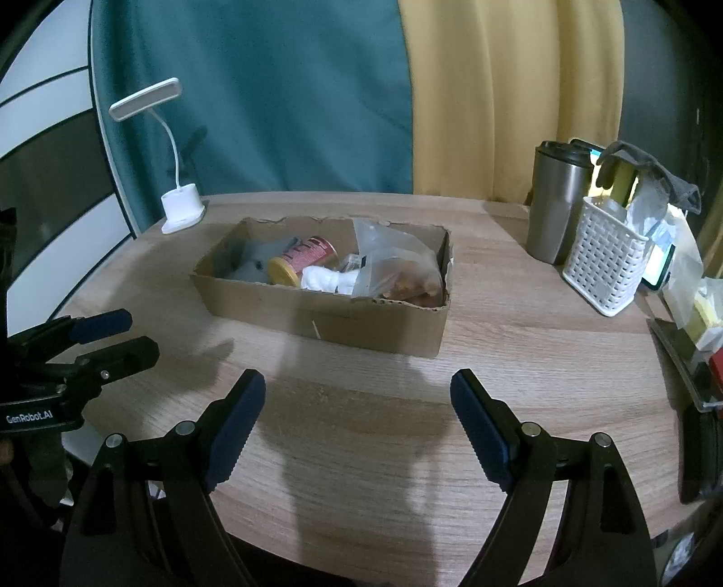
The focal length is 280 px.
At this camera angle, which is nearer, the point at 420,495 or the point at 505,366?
the point at 420,495

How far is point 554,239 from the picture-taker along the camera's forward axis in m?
0.305

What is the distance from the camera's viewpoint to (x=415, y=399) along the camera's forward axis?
21.2 cm

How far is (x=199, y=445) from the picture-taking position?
63 mm

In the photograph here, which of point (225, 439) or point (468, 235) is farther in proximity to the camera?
point (468, 235)

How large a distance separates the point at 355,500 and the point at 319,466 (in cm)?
3.7

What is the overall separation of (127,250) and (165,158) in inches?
10.67

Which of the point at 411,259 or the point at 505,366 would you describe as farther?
the point at 505,366

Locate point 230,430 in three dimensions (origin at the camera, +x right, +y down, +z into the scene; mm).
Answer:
(-41, 43, 75)

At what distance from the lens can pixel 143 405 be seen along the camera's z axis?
209 millimetres

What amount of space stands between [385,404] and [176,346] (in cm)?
24.0

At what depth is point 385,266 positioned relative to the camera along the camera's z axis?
19.1 cm

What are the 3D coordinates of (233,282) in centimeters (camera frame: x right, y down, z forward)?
(-11.3, -1.2, 23.7)

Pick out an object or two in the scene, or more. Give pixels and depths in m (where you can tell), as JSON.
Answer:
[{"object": "white desk lamp", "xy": [180, 208], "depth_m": 0.504}, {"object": "white perforated basket", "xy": [609, 262]}, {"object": "steel tumbler", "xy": [556, 203], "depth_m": 0.275}, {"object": "yellow lid", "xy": [283, 272], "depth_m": 0.269}, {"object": "shallow cardboard box", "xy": [361, 325], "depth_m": 0.229}, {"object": "round wooden table", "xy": [519, 342], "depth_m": 0.240}]

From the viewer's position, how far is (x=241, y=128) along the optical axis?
490 millimetres

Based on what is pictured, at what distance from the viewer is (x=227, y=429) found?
0.073 meters

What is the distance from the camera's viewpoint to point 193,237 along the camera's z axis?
47.5cm

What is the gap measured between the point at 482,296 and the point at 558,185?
0.178 m
